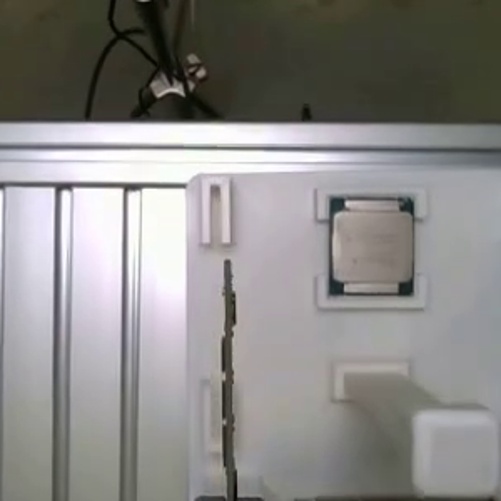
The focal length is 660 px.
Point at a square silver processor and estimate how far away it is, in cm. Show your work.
Pixel: (371, 229)
Edge pixels: (372, 199), (372, 293)
Size in the image = 293 - 199 = 94 px
Physical size ≈ 4.9 cm
Depth = focal length · physical size / size in the image = 660 · 4.9 / 94 = 34.4 cm
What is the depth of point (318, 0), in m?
1.216
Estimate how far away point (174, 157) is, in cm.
37.4
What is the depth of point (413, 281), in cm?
34.6
